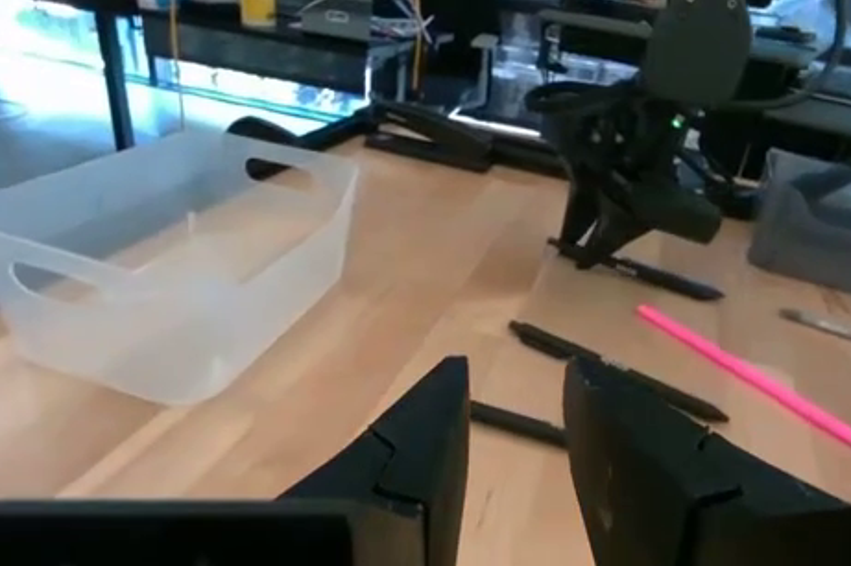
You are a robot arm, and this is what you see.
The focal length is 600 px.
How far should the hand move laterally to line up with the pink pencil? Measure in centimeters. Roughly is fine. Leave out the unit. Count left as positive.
-17
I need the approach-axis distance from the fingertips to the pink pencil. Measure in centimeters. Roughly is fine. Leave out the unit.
27
